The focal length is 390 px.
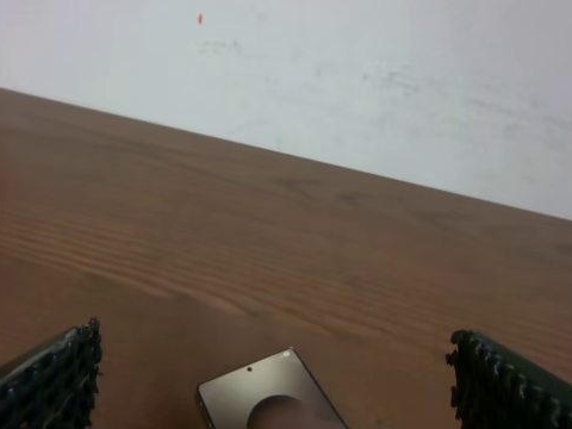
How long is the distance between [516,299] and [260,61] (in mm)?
445

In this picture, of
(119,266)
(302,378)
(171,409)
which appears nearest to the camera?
(171,409)

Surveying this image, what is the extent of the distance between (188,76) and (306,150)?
20.9 centimetres

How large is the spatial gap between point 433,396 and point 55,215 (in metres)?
0.373

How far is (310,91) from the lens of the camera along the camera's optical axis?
56.9 cm

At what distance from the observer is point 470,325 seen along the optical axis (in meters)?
0.365

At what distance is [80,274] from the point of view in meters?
0.319

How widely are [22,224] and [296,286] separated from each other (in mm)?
261

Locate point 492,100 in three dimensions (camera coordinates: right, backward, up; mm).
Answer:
(297, -553, 163)

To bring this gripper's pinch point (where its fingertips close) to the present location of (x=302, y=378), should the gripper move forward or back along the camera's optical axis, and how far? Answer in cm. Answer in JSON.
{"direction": "forward", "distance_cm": 17.2}

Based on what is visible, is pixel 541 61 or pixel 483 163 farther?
pixel 483 163

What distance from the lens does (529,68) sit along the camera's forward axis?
0.527 meters

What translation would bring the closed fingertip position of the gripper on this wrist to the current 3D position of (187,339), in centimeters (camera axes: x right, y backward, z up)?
(-7.3, -19.4, -5.9)

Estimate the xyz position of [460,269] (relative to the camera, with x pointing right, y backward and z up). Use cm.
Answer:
(20.0, -44.3, -6.4)

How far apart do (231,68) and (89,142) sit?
0.222 meters

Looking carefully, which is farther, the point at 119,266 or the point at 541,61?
the point at 541,61

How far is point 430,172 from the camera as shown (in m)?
0.615

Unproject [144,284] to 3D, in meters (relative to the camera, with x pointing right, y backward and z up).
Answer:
(-0.119, -0.325, -0.059)

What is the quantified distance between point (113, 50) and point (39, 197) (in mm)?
280

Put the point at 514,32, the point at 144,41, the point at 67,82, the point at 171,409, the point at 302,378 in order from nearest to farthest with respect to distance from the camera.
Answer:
the point at 171,409, the point at 302,378, the point at 514,32, the point at 144,41, the point at 67,82

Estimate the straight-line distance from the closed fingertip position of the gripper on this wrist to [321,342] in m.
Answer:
0.229

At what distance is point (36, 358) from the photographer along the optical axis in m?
0.075

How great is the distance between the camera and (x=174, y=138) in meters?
0.583

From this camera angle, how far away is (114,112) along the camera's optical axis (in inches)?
24.12

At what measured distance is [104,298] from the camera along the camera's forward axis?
0.998 ft

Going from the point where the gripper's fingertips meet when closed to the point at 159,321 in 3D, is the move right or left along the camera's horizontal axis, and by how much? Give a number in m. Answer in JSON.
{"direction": "left", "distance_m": 0.097}
